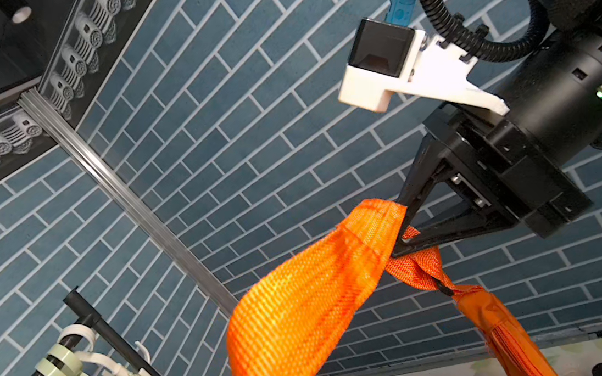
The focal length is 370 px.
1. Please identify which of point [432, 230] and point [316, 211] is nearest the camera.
point [432, 230]
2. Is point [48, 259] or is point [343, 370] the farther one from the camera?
point [343, 370]
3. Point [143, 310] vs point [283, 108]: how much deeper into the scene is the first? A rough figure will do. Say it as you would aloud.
thirteen centimetres
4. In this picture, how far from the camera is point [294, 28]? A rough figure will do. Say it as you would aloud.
fifty-seven centimetres
